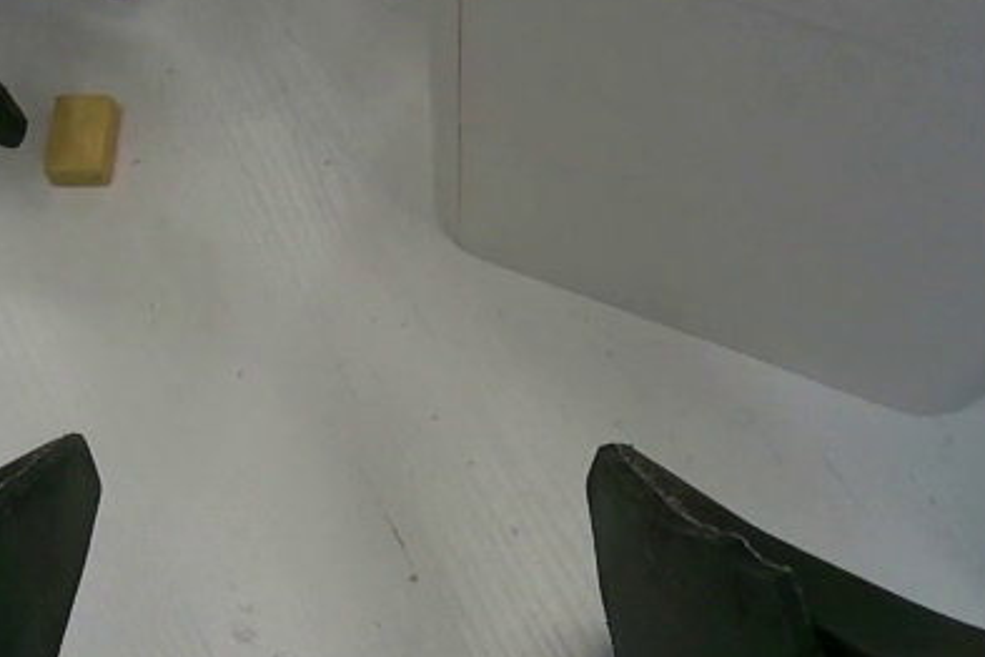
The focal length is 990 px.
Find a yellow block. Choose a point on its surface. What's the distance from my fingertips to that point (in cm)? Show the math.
Where the fingertips would meet: at (339, 468), depth ≈ 14.9 cm
Yellow block: at (83, 136), depth ≈ 35.9 cm
Ahead = object depth - fingertip depth = 35.9 - 14.9 = 21.0 cm
Right of the fingertips ≈ -10.3 cm
Down from the fingertips ≈ -9.8 cm
Straight-line distance = sqrt(ahead^2 + right^2 + down^2) = sqrt(21.0^2 + (-10.3)^2 + (-9.8)^2) = 25.4 cm
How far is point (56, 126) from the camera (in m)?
0.36
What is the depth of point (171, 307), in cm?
34.4
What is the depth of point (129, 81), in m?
0.38
